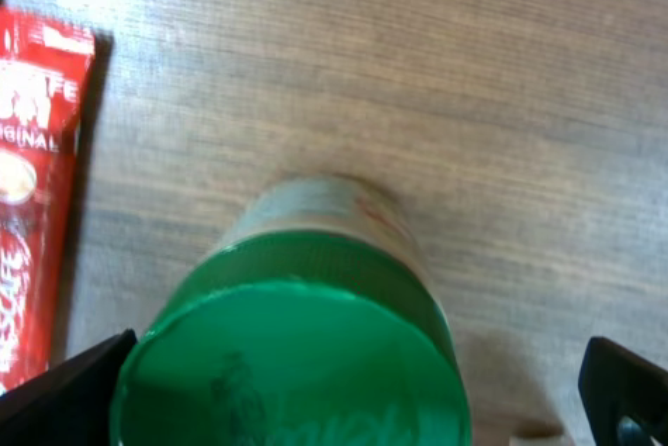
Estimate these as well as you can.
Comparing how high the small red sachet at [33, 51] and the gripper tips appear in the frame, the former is higher.
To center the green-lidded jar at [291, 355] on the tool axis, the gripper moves 11 millimetres to the left and 18 millimetres up.
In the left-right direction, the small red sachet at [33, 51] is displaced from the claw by 100 millimetres to the left.
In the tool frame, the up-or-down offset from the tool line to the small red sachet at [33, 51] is 53 millimetres up.
